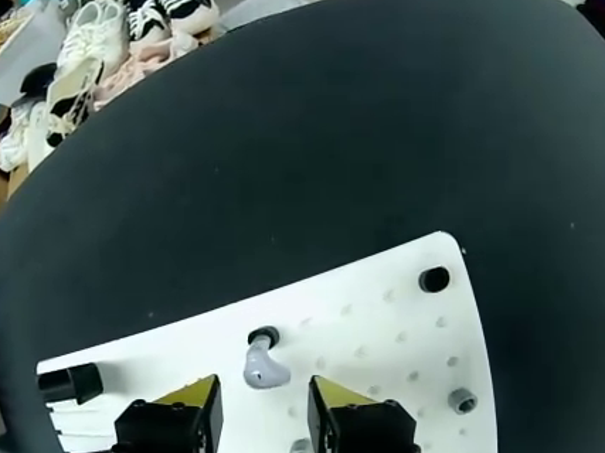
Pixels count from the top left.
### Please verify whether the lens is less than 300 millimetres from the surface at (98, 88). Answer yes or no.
no

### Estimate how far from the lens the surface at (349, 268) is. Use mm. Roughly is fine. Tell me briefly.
It's roughly 133 millimetres from the lens.

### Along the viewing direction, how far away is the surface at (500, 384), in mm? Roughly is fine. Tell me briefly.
It's roughly 117 millimetres from the lens.

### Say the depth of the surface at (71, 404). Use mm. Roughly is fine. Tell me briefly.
Approximately 135 millimetres.

